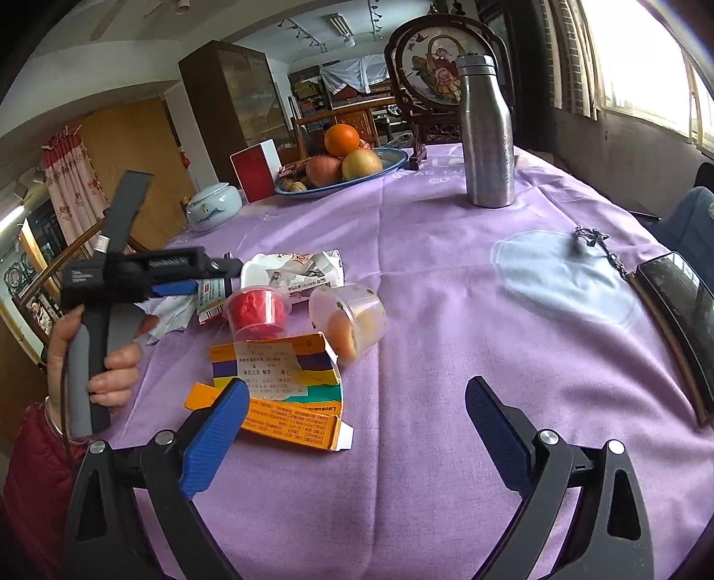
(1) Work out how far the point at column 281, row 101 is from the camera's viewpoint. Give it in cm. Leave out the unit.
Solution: 271.9
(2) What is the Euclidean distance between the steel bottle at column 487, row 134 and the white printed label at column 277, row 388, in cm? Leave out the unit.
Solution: 35.6
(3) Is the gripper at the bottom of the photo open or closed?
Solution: It is open
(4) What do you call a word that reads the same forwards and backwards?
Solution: A palindrome
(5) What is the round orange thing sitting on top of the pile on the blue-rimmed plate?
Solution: An orange fruit
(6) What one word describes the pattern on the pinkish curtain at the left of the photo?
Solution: Floral
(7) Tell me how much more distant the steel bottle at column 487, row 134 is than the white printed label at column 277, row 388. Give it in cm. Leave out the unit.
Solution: 9.6
